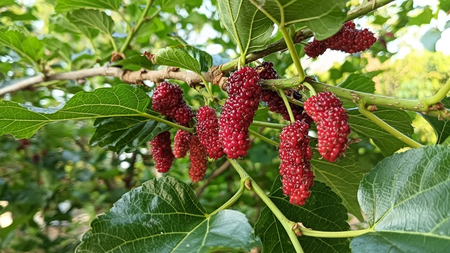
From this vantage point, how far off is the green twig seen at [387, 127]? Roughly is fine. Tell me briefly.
16 centimetres or so.
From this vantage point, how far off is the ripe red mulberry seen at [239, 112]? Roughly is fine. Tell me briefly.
16 centimetres or so.
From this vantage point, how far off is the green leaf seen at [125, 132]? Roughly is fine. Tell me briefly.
21 centimetres or so.
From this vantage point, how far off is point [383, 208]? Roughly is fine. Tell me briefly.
16 centimetres or so.
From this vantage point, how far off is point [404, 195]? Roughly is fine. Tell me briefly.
15 centimetres or so.
